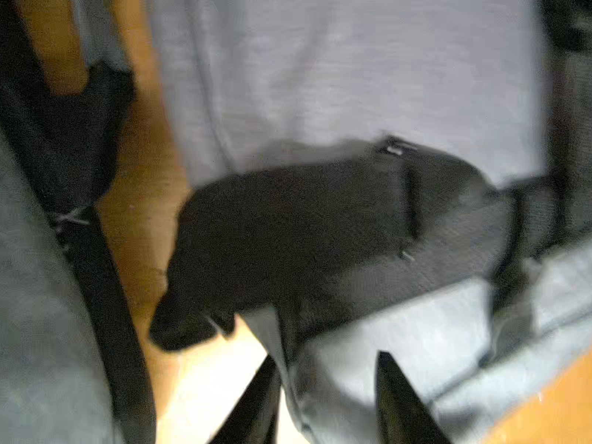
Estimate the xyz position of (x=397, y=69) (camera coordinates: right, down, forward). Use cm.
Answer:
(4.4, -6.2, 10.4)

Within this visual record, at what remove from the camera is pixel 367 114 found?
0.339 feet

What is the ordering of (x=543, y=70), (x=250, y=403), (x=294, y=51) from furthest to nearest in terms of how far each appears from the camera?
(x=543, y=70) → (x=294, y=51) → (x=250, y=403)

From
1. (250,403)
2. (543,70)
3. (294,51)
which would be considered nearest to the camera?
(250,403)

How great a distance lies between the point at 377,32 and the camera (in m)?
0.101

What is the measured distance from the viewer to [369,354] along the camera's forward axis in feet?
0.378

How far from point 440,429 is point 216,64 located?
0.400 ft

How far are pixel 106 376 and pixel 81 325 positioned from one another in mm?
22

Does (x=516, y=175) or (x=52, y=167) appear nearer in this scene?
(x=52, y=167)

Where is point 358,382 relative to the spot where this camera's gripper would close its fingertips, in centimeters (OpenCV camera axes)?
(2.0, 2.0, 1.8)

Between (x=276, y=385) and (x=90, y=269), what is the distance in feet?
0.263

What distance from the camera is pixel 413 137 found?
10.8 centimetres

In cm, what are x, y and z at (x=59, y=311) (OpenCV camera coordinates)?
(-7.8, 2.8, 9.0)

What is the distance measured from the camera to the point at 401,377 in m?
0.074

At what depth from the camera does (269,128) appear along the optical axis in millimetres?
98

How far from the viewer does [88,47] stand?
4.39 inches

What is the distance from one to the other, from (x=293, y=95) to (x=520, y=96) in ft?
0.387

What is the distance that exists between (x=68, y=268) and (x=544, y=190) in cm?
21.6

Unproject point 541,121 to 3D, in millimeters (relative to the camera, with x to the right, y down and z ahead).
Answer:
(132, -51, 122)

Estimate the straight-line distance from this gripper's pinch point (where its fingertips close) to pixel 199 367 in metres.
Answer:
0.075

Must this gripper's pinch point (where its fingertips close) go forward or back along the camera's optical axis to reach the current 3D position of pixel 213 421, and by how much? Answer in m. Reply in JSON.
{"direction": "forward", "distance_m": 0.044}

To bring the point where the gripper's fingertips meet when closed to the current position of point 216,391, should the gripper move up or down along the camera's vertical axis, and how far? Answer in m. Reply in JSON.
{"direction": "down", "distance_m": 0.036}

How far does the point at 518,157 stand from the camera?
0.119m

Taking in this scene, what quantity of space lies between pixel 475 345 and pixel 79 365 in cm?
18.2

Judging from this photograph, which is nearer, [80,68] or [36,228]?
[36,228]

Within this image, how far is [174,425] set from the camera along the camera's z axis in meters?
0.134

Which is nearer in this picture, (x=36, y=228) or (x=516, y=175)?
(x=36, y=228)
